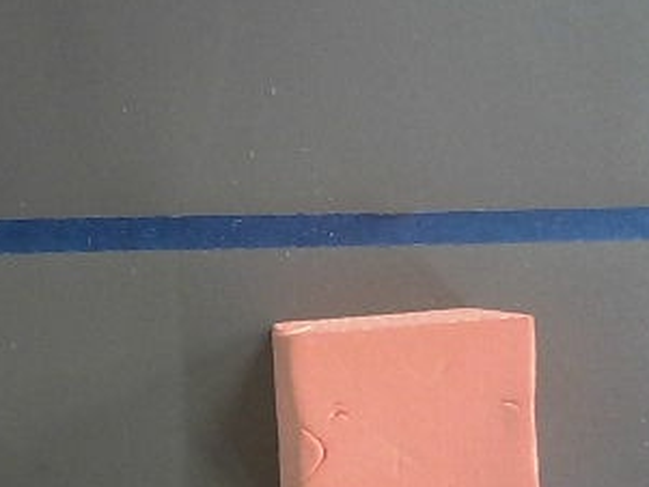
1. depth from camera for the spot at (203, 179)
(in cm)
29.3 cm
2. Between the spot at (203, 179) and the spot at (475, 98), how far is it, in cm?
8.5 cm
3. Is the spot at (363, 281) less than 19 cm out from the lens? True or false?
False
